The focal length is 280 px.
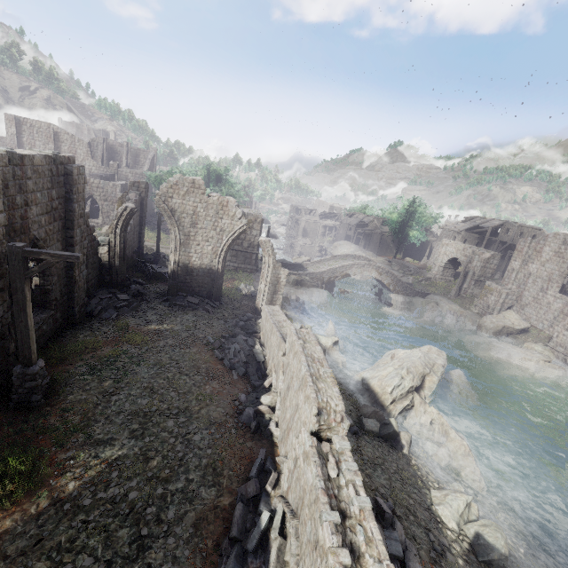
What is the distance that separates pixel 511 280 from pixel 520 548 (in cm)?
3104

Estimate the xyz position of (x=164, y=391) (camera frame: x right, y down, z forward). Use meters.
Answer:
(-4.17, 3.76, 9.91)

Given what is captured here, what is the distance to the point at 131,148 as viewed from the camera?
2283 inches

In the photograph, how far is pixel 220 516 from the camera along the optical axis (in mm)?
6320

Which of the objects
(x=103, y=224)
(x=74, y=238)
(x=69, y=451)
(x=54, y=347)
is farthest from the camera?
(x=103, y=224)

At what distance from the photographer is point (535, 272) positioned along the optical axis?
99.6 ft

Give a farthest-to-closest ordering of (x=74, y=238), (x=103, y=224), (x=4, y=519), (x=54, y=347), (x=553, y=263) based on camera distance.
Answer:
1. (x=103, y=224)
2. (x=553, y=263)
3. (x=74, y=238)
4. (x=54, y=347)
5. (x=4, y=519)

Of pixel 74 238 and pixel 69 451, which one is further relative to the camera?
pixel 74 238

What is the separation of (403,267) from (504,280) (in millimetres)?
19504

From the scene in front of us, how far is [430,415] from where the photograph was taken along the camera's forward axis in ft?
44.9

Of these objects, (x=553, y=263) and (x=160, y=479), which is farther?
(x=553, y=263)

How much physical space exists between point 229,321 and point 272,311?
128 inches

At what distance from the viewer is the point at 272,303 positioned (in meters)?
20.3

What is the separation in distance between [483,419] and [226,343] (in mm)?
16313

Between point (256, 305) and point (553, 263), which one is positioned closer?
point (256, 305)

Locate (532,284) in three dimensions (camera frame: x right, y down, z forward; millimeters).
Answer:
(26708, 48, 30578)

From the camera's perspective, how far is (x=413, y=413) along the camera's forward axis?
46.1 feet

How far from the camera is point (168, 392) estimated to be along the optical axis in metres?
9.90

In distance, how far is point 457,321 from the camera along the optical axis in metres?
31.5

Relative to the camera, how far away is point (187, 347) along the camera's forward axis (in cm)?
1304

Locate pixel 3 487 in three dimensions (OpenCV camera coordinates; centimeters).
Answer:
(-593, 430, 600)

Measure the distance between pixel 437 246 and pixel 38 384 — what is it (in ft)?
192

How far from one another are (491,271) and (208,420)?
135ft
